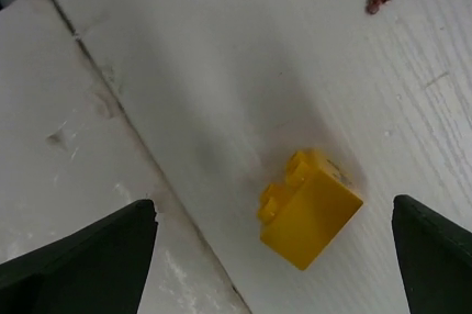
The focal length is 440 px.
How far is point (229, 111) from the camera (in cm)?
16.4
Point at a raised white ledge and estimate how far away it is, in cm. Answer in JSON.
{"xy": [33, 157], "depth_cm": 16.3}
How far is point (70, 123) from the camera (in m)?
0.161
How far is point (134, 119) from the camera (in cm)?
16.3
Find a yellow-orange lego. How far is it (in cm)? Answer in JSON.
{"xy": [311, 206], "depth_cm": 14.2}
